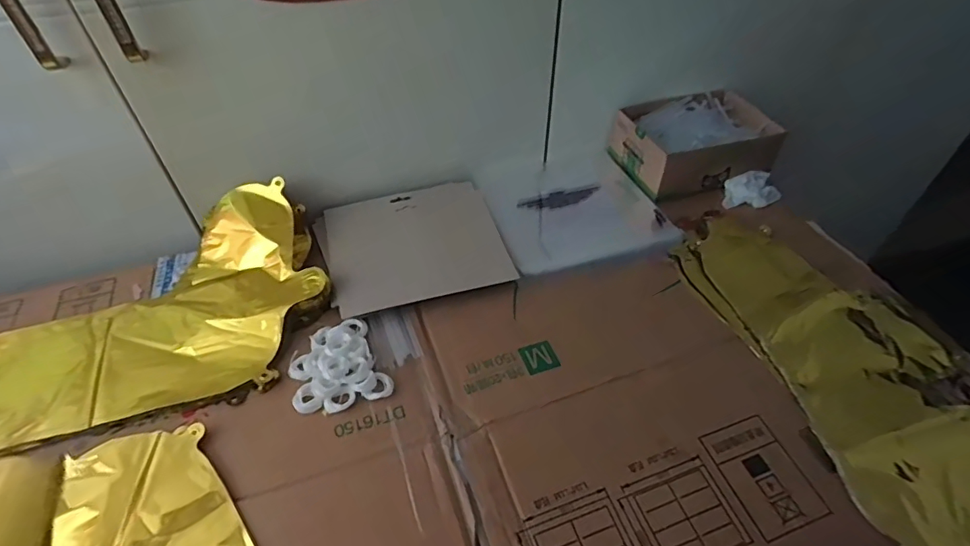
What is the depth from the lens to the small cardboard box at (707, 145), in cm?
74.3
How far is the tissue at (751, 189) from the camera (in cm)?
69.6
